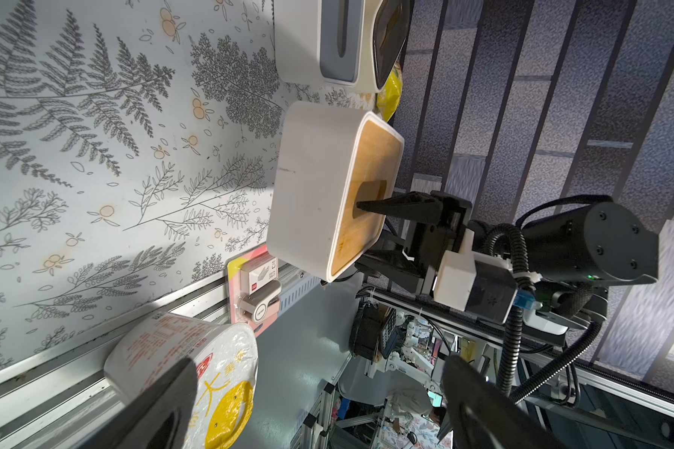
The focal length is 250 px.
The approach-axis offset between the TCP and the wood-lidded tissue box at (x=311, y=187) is 4.4 inches.
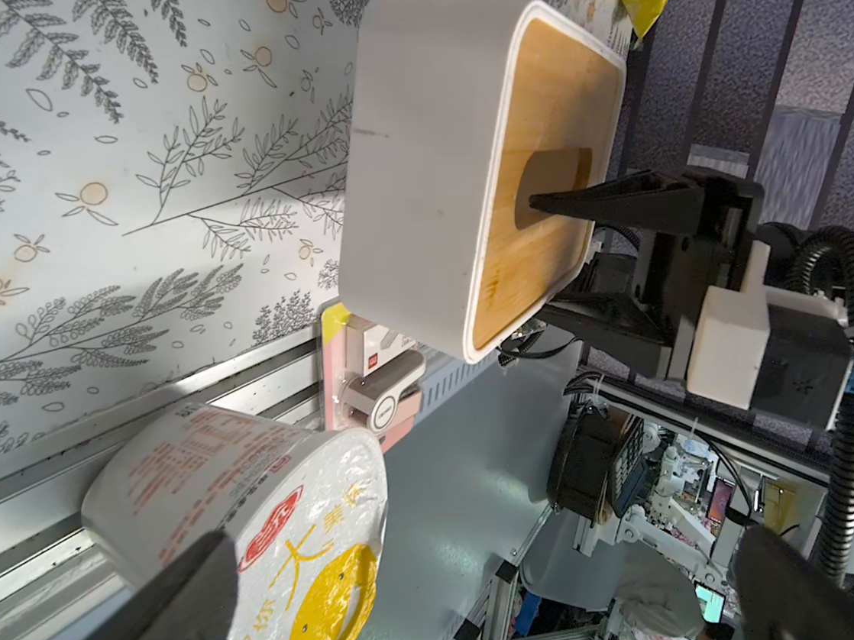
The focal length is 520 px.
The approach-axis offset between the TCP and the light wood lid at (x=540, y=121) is 5.6 inches.
